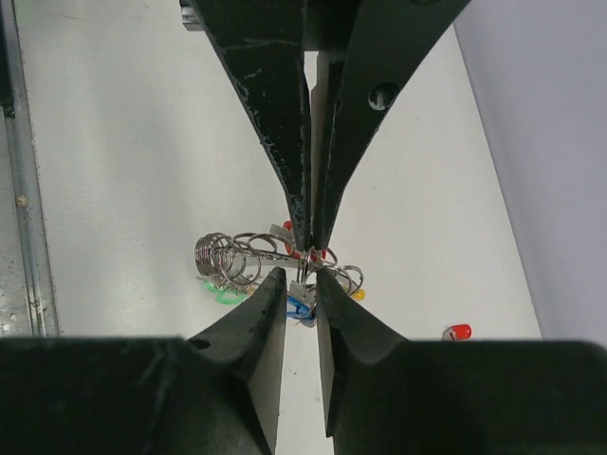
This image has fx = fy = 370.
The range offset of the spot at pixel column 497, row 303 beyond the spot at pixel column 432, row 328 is 8 cm.
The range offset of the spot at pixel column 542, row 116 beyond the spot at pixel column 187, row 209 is 23 cm.
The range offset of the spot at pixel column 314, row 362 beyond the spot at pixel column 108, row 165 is 6 cm.
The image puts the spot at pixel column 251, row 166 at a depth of 44 cm.
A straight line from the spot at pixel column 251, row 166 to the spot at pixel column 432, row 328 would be 34 cm long.
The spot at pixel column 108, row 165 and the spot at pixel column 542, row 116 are 67 cm apart.
